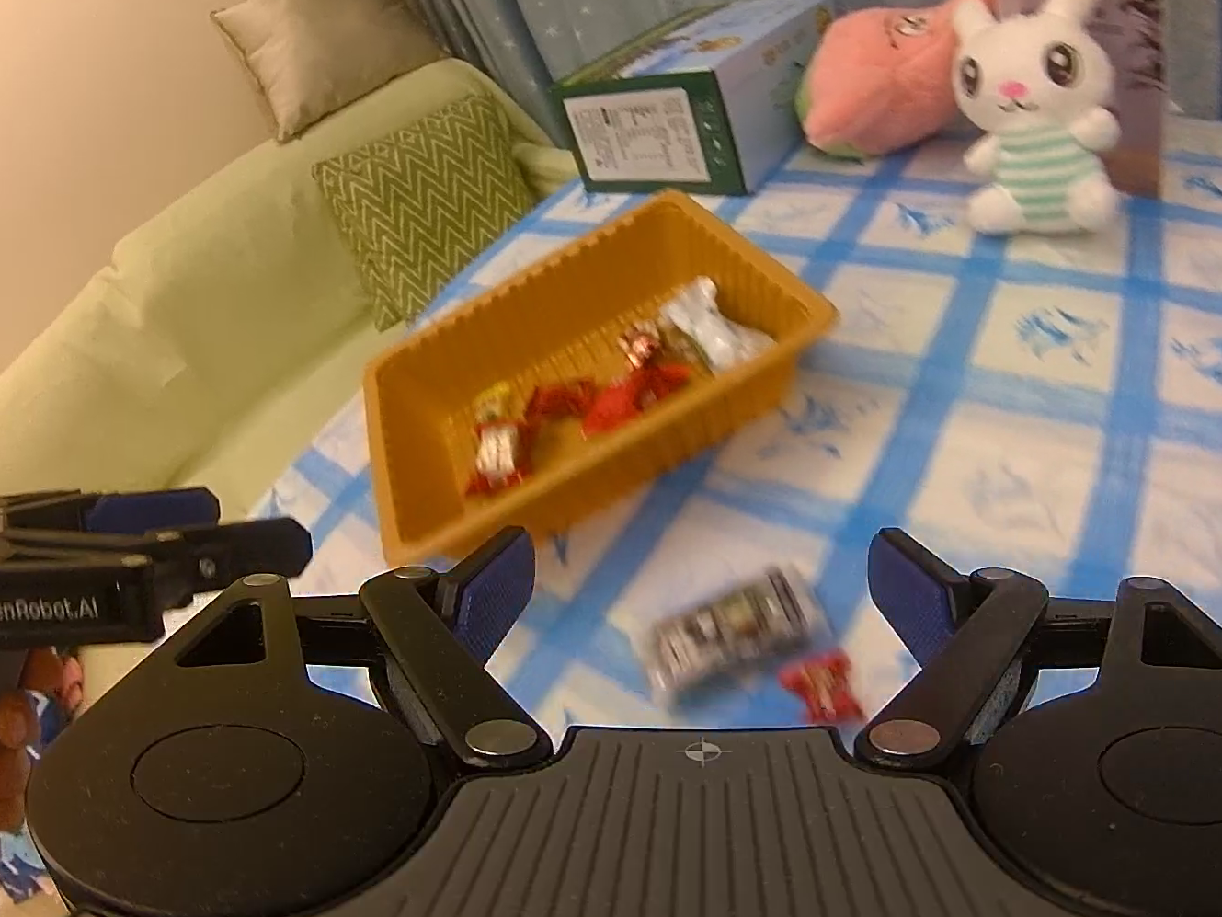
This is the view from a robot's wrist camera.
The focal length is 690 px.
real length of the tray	27.4 centimeters
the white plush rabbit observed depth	39.3 centimeters
